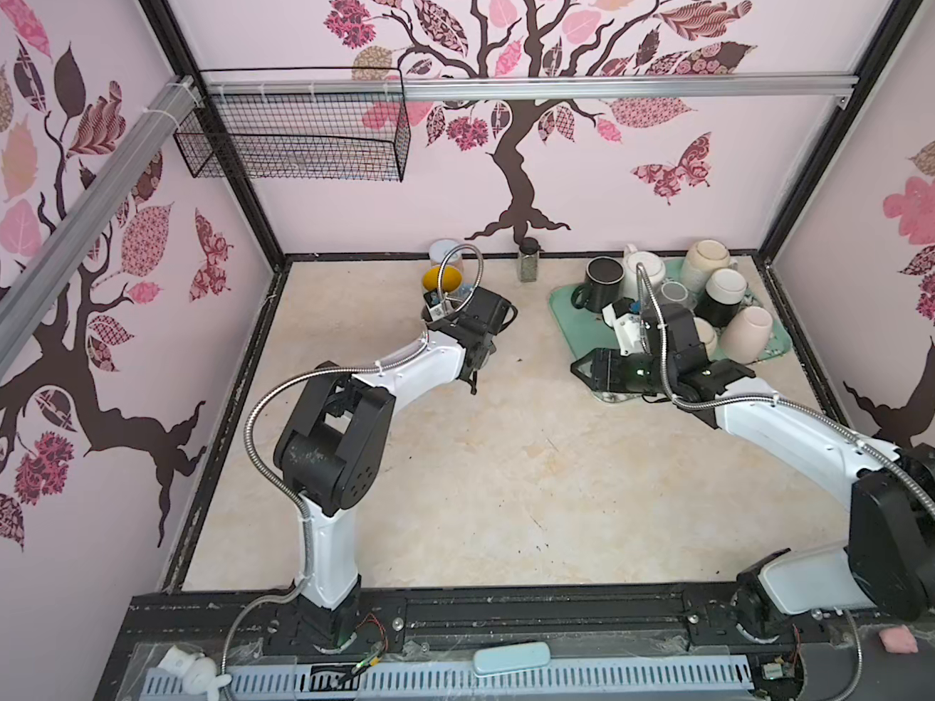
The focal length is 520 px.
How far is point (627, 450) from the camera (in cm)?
93.1
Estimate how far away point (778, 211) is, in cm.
119.1
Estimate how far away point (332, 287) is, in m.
1.181
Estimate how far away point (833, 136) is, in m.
1.009
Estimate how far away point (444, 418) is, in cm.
96.7
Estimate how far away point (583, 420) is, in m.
0.967
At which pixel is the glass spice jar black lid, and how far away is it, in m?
(529, 248), 1.129 m
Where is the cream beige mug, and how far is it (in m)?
(707, 255), 1.106 m
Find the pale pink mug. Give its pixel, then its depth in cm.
(750, 334), 98.8 cm
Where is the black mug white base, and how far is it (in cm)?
(725, 290), 103.4 cm
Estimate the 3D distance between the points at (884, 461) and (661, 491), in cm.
46.5
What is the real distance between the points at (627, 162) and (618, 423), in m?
0.546
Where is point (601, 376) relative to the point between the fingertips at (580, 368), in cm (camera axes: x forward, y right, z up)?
-8.7, 1.8, -0.1
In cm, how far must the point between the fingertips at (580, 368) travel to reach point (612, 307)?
12.2
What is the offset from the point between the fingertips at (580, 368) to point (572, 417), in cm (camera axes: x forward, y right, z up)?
10.3, 0.0, -10.5
